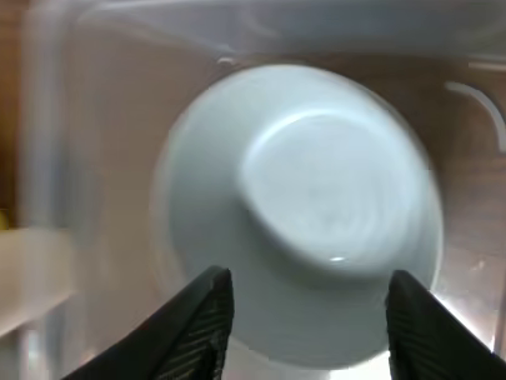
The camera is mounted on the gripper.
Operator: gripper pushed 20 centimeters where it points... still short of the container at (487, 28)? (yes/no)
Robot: no
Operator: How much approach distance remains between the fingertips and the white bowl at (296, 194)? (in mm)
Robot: about 94 millimeters
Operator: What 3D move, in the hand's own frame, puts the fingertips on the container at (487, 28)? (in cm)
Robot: right: 7.9 centimeters / up: 4.8 centimeters / forward: 11.1 centimeters
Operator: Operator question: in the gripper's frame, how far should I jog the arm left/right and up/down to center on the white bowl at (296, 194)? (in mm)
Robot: left: 4 millimeters / down: 25 millimeters
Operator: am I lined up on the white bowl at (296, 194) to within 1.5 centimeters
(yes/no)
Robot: no
